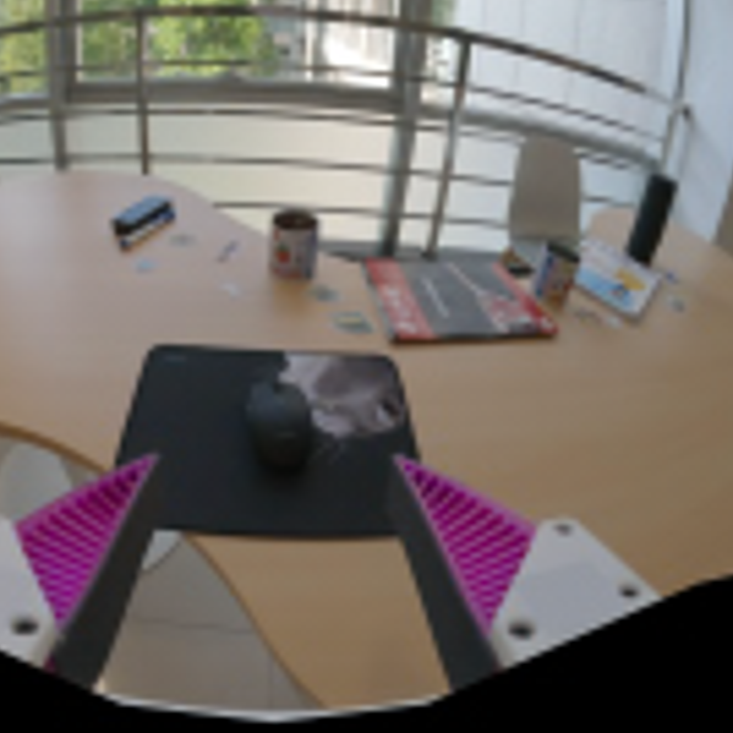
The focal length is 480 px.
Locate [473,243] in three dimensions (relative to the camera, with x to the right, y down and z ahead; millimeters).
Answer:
(530, -572, 2229)

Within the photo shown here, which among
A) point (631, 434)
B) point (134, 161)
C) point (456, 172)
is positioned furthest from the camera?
point (456, 172)

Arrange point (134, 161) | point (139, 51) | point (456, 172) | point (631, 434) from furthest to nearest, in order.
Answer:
point (456, 172)
point (134, 161)
point (139, 51)
point (631, 434)

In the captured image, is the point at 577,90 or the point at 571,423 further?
the point at 577,90

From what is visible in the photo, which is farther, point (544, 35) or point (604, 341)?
point (544, 35)

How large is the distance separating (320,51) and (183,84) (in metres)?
0.582

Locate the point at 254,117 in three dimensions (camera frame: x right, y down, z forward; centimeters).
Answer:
(-43.0, -100.3, 171.4)

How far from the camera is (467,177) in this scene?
6.435ft

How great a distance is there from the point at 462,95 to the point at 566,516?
1784 millimetres

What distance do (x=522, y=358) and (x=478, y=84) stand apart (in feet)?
5.335

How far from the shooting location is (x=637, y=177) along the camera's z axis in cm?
219.3

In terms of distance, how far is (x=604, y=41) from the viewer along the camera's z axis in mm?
2123

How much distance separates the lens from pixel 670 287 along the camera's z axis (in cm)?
92.3

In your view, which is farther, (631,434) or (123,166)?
(123,166)

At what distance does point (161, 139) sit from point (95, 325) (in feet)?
5.001

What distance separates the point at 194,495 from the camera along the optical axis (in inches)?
16.05

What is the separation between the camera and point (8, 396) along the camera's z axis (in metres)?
0.431

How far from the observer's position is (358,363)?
585mm

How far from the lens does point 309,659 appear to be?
0.320 meters

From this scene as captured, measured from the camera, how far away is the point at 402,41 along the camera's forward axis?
1616mm

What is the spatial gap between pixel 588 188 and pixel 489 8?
1.033 metres

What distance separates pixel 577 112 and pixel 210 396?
213.3 centimetres

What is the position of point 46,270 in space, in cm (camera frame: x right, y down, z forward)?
(-49.8, -13.7, 62.0)
